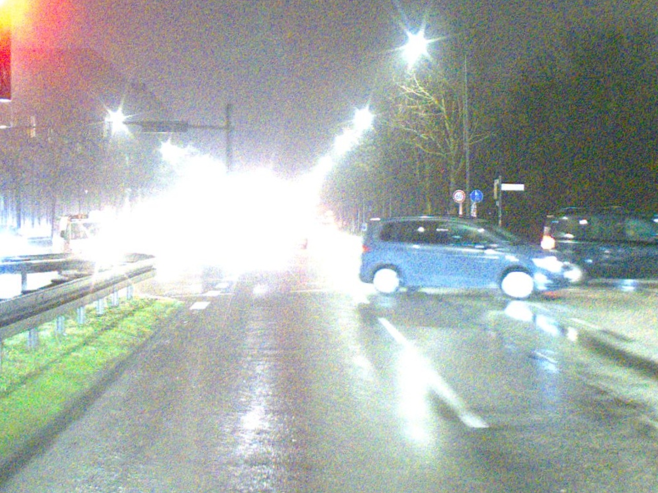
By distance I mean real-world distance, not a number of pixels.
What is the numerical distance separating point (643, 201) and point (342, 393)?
51504mm

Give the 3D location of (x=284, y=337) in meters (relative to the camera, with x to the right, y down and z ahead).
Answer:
(-0.62, 1.20, 14.67)

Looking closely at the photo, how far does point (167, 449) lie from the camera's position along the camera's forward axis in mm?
7502

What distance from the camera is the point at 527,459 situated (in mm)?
7257

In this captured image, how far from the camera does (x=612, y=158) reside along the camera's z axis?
64.5m

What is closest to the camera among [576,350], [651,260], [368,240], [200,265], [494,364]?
[494,364]

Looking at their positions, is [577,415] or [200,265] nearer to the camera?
[577,415]

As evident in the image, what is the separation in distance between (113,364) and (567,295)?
1360 cm

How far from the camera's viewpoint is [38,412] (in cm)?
773

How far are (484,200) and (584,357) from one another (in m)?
40.7

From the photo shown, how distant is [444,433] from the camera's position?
819 centimetres

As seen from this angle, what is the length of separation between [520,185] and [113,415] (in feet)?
128

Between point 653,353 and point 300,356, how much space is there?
4390 millimetres

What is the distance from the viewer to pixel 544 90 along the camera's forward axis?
75.1 m

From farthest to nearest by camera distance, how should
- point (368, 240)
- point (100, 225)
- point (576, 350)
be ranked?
point (100, 225), point (368, 240), point (576, 350)

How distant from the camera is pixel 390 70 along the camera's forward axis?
5812 cm

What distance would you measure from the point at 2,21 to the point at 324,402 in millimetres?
4077

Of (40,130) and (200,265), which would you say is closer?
(200,265)

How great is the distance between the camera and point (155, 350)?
12.9 m

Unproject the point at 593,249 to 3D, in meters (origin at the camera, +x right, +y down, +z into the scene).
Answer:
(6.21, 0.06, 24.93)

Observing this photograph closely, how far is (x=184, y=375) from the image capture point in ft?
35.9

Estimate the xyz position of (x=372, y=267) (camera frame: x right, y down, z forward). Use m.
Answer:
(0.93, 0.42, 22.42)
